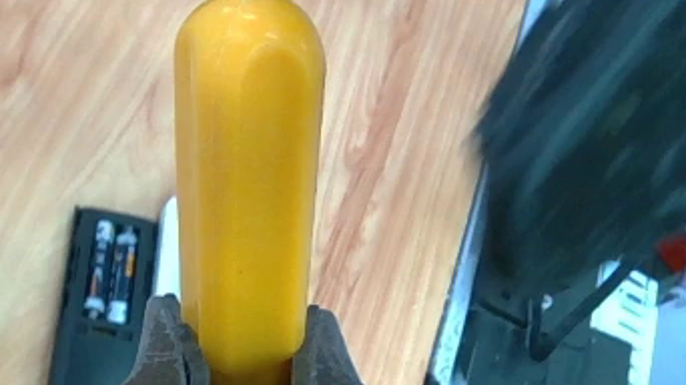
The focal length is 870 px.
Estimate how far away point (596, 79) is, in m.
0.05
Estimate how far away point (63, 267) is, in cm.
38.9
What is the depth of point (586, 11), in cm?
5.5
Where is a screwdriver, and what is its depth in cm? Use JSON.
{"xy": [251, 61], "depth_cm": 9.4}
